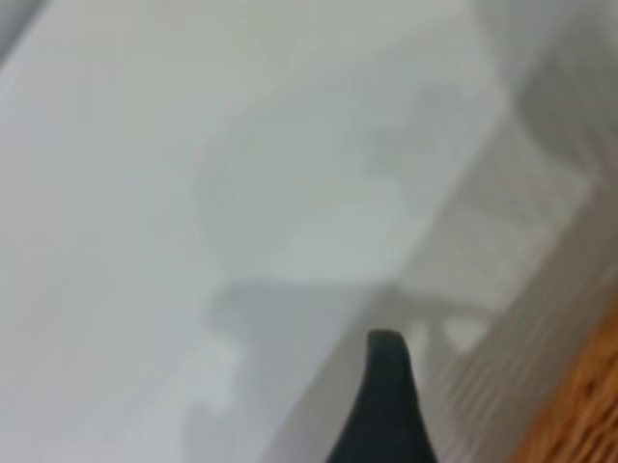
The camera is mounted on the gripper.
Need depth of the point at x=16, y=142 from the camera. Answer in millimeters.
approximately 293 millimeters

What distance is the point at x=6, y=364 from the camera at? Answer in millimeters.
approximately 279 millimeters

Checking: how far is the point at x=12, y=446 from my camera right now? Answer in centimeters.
approximately 27.3 centimeters

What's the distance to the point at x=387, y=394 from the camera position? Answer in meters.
approximately 0.098 meters

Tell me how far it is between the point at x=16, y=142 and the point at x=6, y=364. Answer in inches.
approximately 4.2 inches

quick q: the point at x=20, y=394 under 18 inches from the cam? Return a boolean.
true

